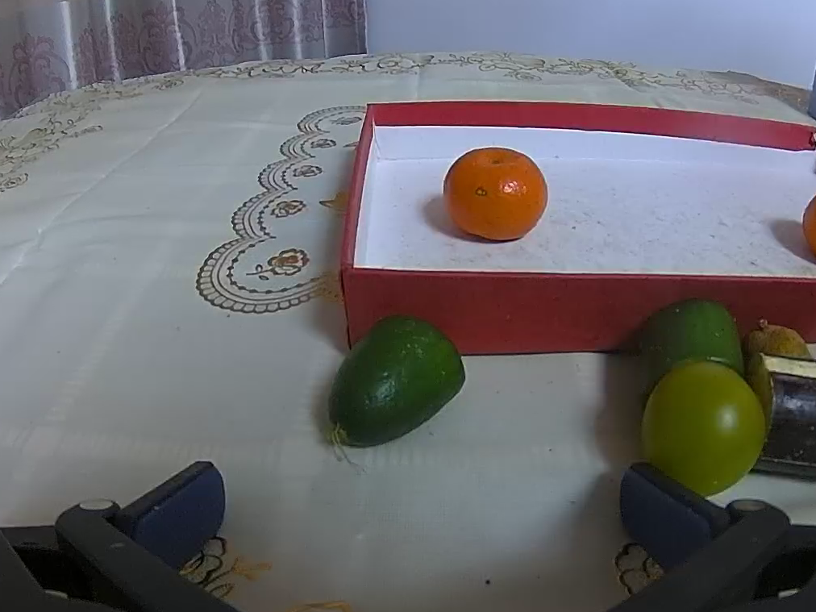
To reach the red box at (602, 306), the kiwi would have to move horizontally in the image, toward the left.
direction to move the red box at (602, 306) to reach the dark green avocado, left or right: left
